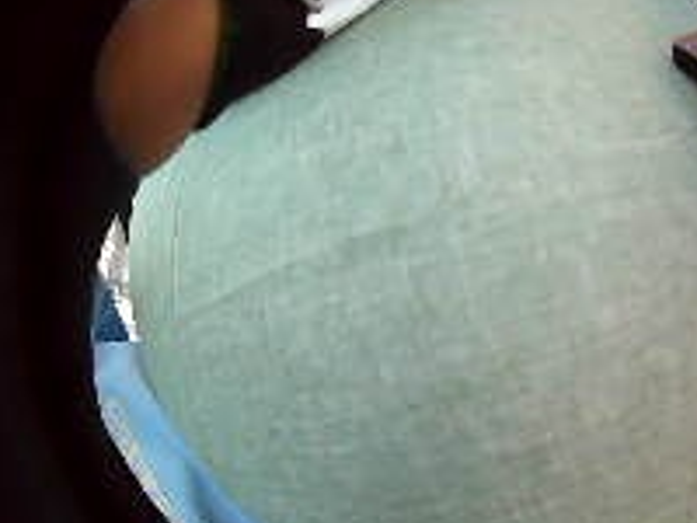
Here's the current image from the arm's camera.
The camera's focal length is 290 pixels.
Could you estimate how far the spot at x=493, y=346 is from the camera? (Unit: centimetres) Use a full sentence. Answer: Measured from the camera, the spot at x=493, y=346 is 8.4 cm away.
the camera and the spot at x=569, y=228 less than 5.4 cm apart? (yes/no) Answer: No.
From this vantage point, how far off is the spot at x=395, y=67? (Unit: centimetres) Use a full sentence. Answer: The depth of the spot at x=395, y=67 is 12.8 cm.
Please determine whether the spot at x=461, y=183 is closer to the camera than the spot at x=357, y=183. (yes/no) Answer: Yes.
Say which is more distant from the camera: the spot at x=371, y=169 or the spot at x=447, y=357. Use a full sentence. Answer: Looking at the spot at x=371, y=169 and the spot at x=447, y=357, the one further back is the spot at x=371, y=169.
